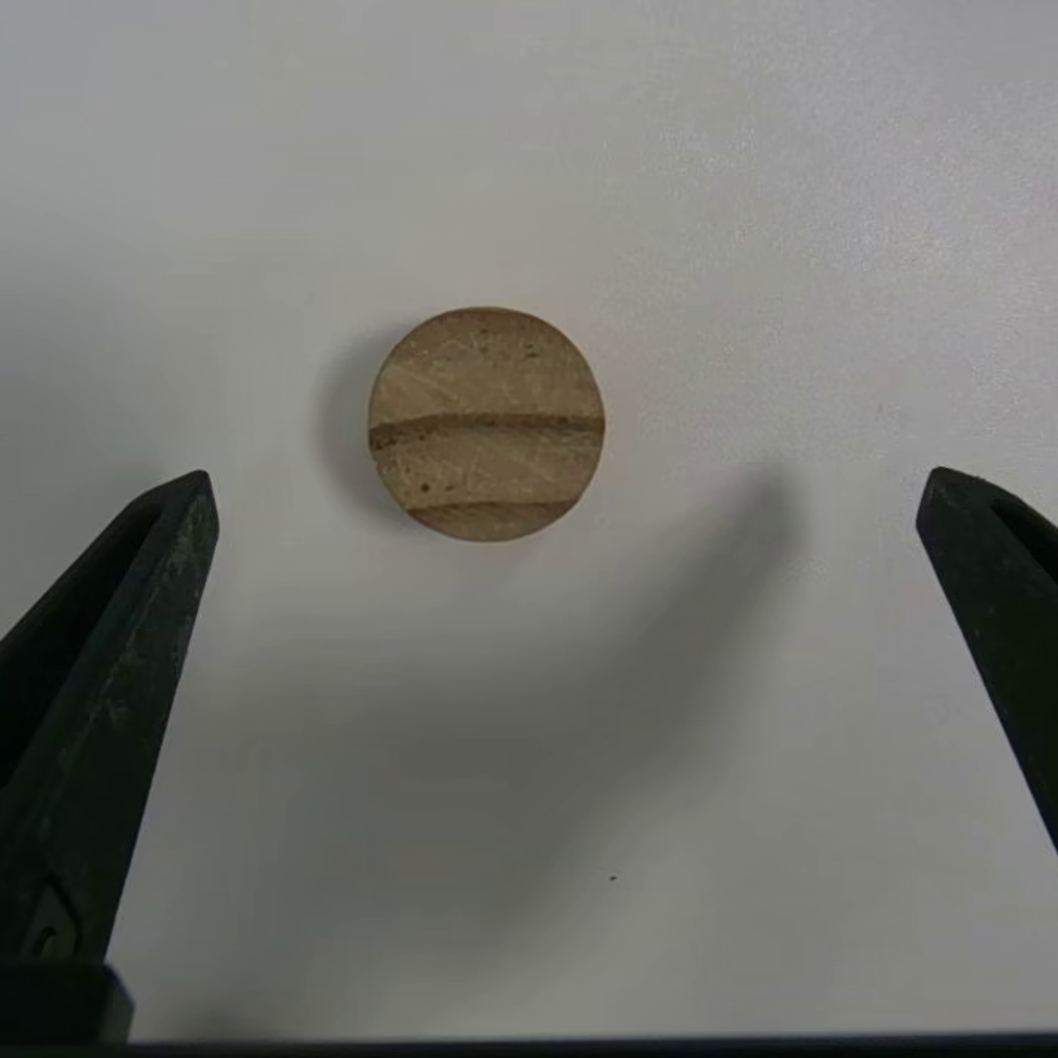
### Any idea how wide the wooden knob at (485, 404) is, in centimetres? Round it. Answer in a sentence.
The estimated width of the wooden knob at (485, 404) is 3 cm.

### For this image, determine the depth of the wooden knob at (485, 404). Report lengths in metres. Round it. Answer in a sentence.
Relative to the camera, the wooden knob at (485, 404) sits at a depth of 0.13 m.

